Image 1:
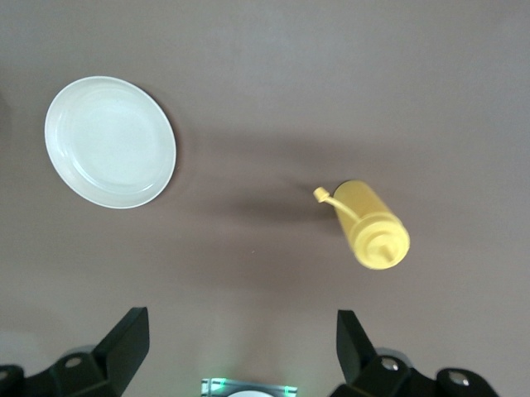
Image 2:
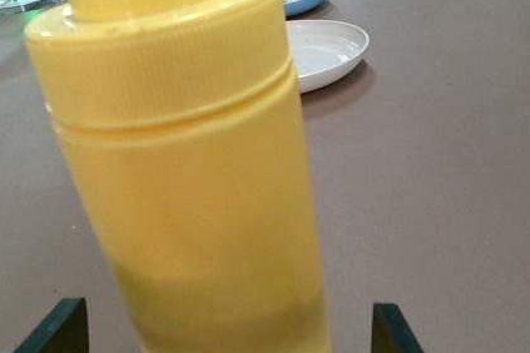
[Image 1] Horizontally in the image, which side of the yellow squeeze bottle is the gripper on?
left
